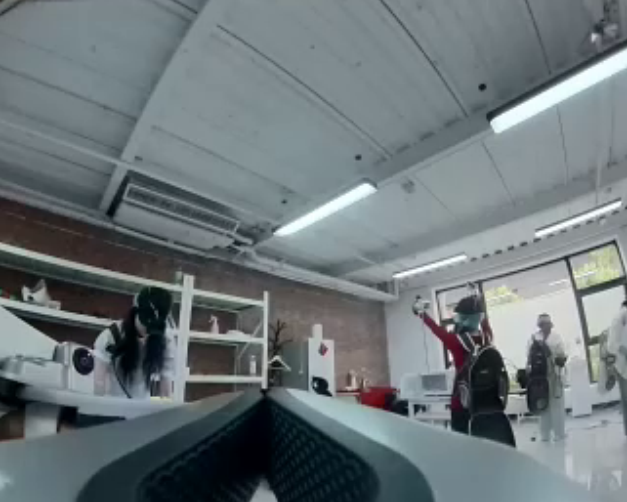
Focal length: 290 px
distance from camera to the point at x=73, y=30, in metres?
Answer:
about 1.18 metres
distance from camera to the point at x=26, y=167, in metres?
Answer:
about 2.14 metres
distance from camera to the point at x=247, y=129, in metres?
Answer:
about 2.25 metres
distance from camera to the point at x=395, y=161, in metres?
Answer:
about 2.63 metres
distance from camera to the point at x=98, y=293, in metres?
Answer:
about 2.59 metres
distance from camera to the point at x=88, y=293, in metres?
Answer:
about 2.51 metres
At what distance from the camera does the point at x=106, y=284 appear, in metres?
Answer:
about 2.44 metres
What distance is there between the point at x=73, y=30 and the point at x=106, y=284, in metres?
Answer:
about 2.19 metres
